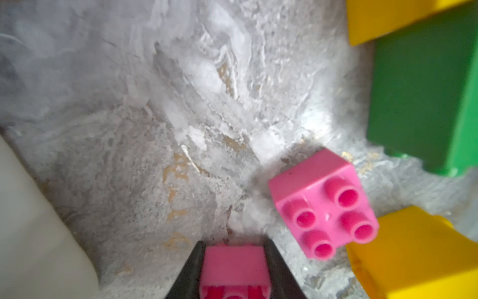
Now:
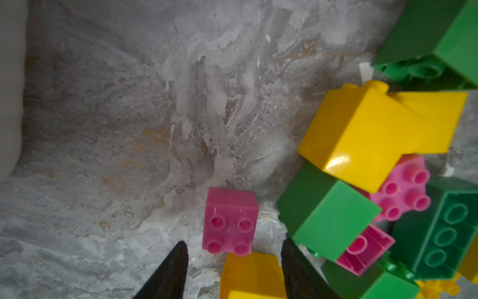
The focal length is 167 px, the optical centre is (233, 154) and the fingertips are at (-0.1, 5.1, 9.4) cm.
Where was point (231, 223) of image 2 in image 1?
[325, 206]
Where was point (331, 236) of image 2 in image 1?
out of view
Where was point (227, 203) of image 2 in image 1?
[302, 186]
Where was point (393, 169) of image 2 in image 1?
out of view
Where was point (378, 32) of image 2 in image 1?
out of view
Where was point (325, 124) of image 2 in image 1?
out of view
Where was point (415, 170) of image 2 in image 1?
out of view
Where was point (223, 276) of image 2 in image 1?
[356, 268]
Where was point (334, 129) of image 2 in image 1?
out of view
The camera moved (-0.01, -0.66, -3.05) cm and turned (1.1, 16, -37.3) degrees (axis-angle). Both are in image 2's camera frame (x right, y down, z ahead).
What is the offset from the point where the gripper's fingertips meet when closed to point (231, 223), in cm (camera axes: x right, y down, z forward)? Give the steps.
Same point in image 1: (325, 206)
Lens distortion: small, but non-square pixels can throw off triangulation
Estimated depth ~ 10.0 cm
Right of the camera ~ -0.1 cm
Down from the camera ~ 3.9 cm
From the fingertips = (right, down, depth) - fingertips = (-0.1, 3.9, 10.0) - (-0.1, 5.1, 9.4) = (0.0, -1.2, 0.6) cm
Is that point where the fingertips would close? maybe
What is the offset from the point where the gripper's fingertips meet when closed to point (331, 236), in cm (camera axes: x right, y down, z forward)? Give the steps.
Same point in image 1: out of view, so can't triangulate
Estimated depth ~ 9.1 cm
Right of the camera ~ 5.4 cm
Down from the camera ~ 4.2 cm
From the fingertips = (right, down, depth) - fingertips = (5.4, 4.2, 9.1) - (-0.1, 5.1, 9.4) = (5.5, -0.9, -0.3) cm
Is that point where the fingertips would close? no
